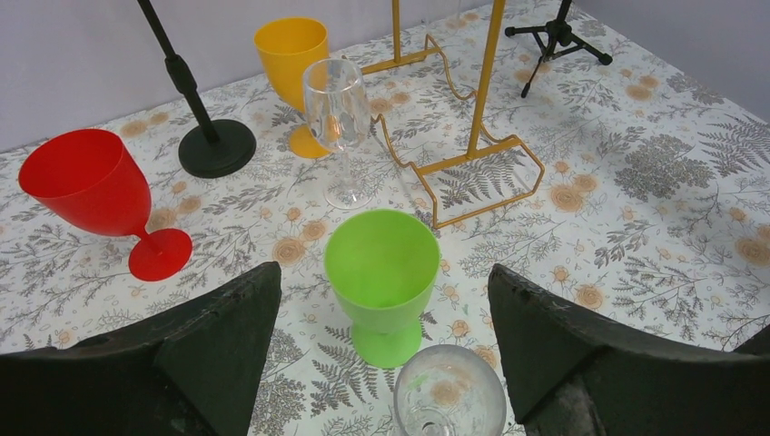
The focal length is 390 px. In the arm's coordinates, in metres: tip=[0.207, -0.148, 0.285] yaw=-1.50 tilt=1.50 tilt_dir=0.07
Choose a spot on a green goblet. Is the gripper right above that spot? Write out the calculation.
Green goblet: pixel (383, 254)
Where the gripper would land: (388, 410)
Offset right in the picture ≈ -0.003 m
Offset up in the picture ≈ 0.104 m
Picture right, in the arm's axes = (cos(yaw), sin(yaw)) = (cos(-1.50), sin(-1.50)) = (0.071, -0.997)
Picture up, in the arm's axes = (-sin(yaw), cos(yaw)) = (0.997, 0.071)
Move = offset right * picture right + offset up * picture up = -0.003 * (0.071, -0.997) + 0.104 * (0.997, 0.071) = (0.103, 0.010) m
Goal = tip + move = (0.207, -0.148) + (0.103, 0.010) = (0.310, -0.138) m
Distance to move = sqrt(0.103^2 + 0.010^2) = 0.103 m
Lined up (within 0.02 m)? 0.103 >= 0.02, so no
